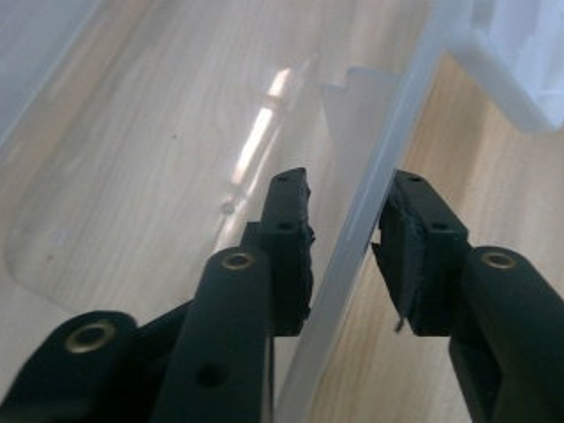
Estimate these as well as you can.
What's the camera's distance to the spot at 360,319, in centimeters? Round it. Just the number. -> 16
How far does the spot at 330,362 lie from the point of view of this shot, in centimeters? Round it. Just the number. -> 16
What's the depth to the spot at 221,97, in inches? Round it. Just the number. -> 8
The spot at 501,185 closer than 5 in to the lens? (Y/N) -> N.
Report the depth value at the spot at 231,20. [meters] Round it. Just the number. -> 0.22
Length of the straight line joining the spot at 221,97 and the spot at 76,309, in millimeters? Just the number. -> 127
